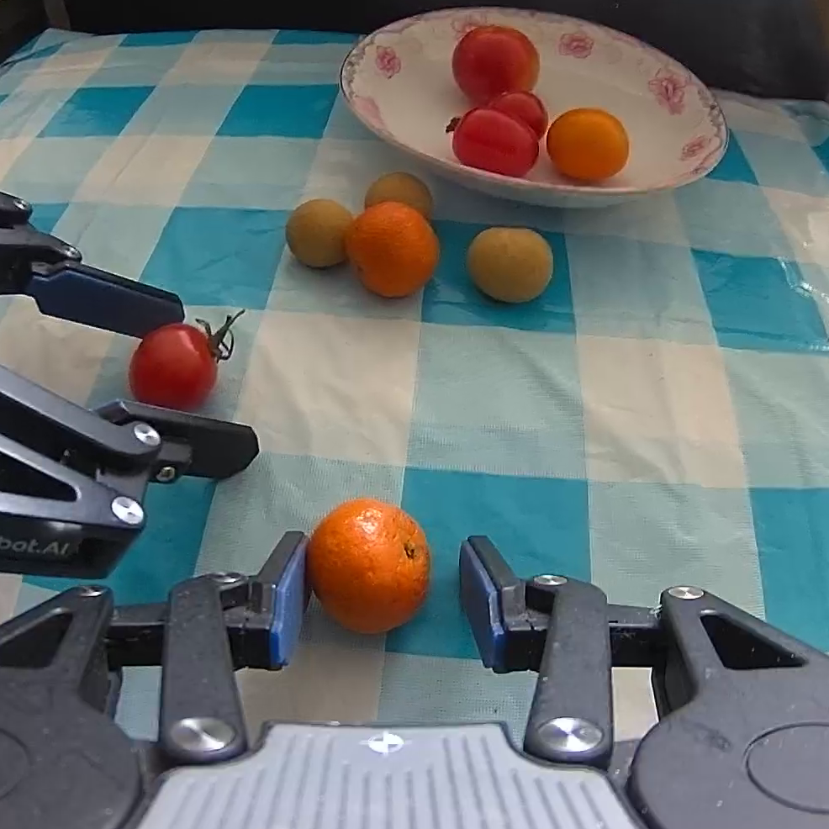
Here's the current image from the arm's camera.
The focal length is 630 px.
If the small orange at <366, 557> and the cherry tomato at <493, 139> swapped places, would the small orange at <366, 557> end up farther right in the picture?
Yes.

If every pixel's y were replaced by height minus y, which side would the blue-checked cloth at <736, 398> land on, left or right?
Right.

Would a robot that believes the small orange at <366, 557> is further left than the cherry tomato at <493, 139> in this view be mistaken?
No.

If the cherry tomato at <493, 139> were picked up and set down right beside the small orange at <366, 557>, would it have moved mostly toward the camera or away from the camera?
Toward the camera.

